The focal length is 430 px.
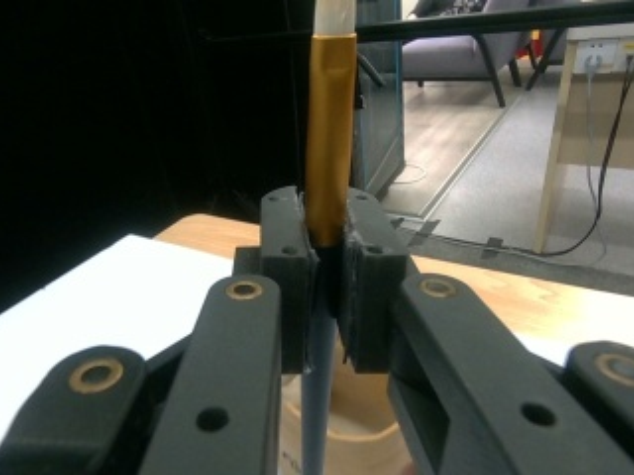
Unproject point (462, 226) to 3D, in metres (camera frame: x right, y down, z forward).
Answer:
(0.590, -0.044, 1.806)

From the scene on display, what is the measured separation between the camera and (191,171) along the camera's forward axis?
57.73 inches

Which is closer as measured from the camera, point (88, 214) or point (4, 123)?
point (4, 123)

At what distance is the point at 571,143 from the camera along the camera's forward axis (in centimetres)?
132.8

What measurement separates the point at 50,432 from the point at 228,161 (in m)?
1.497

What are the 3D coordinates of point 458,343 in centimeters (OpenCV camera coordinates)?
(2.0, 1.5, 6.3)

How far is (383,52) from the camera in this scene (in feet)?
5.775

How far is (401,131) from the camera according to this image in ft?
7.125

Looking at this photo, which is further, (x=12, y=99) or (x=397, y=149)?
(x=397, y=149)

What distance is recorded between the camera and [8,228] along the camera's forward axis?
3.248 feet

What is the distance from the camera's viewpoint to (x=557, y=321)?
1.185 ft

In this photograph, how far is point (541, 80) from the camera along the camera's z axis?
3.487 meters

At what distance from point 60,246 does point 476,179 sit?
1.819 meters

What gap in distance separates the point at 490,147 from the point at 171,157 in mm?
1811

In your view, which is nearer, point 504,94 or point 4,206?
point 4,206

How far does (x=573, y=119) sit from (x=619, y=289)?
1.804ft

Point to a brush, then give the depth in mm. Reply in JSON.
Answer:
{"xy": [331, 127], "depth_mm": 89}

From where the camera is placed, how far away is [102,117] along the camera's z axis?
1161mm
